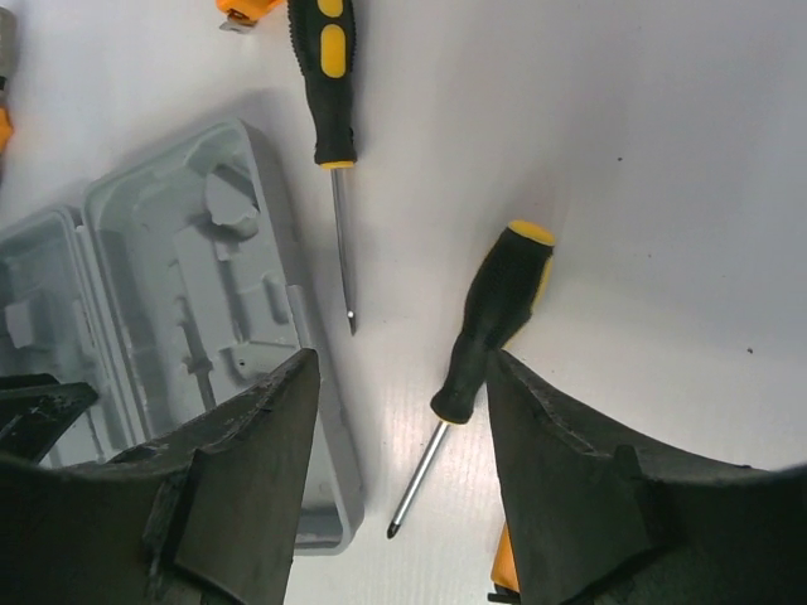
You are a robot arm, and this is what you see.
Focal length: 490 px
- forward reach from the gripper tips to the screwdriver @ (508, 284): 3 cm
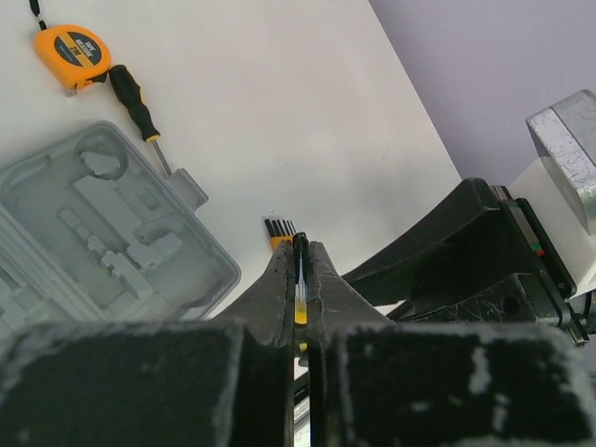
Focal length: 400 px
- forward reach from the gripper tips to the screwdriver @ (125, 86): 26 cm
